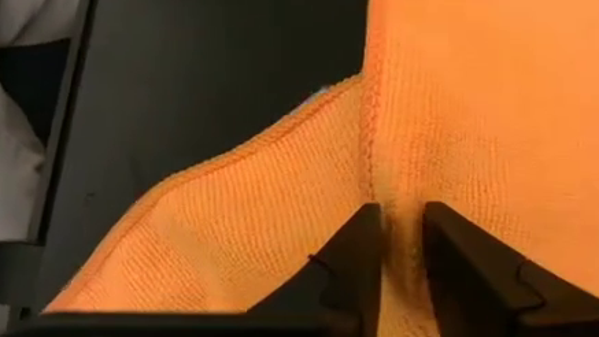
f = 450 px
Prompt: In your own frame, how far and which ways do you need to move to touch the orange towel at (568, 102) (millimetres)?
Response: Right by 48 millimetres, then up by 24 millimetres, then forward by 24 millimetres.

